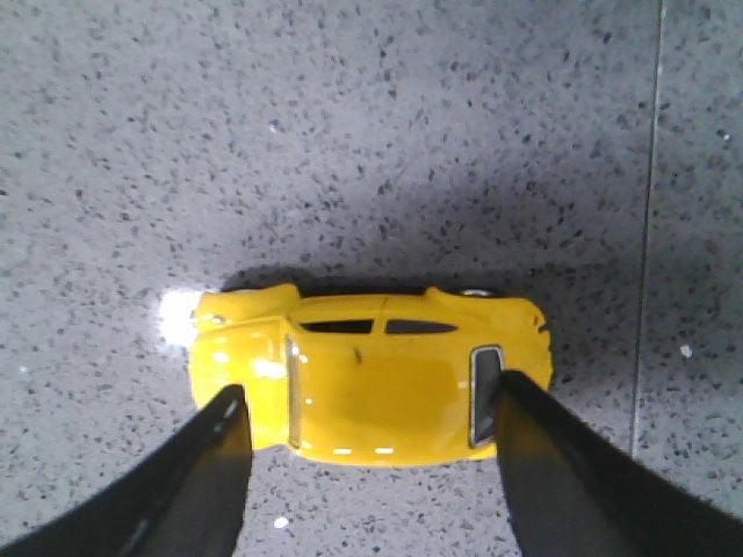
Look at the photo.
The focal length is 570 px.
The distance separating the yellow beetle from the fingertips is 25 mm.
